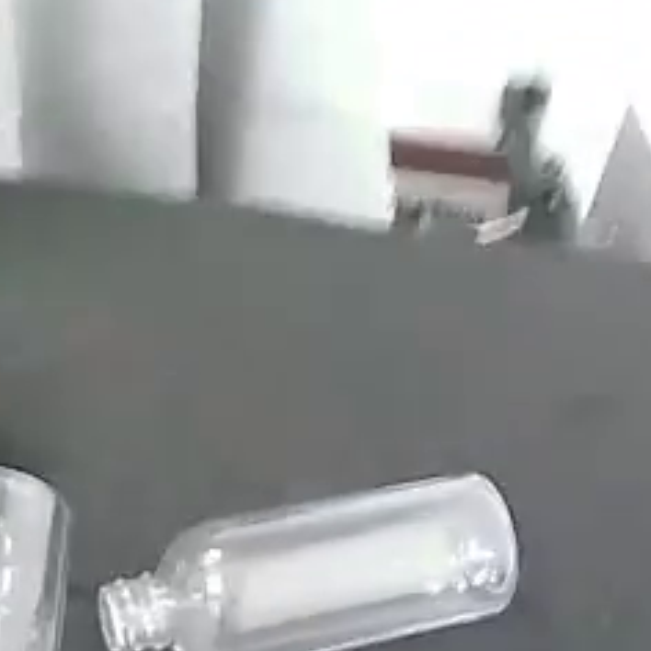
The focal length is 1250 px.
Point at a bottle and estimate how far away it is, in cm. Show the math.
Position in the image: (222, 597)
Endpoints: (103, 620), (515, 542)
Span in pixels = sqrt((515 - 103)**2 + (620 - 542)**2) = 419 px
Physical span ~ 11.6 cm
Depth = focal length * physical span / span in pixels = 1250 * 11.6 / 419 = 34.6 cm
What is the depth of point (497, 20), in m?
1.346
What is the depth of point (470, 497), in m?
0.372
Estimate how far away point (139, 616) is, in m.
0.329
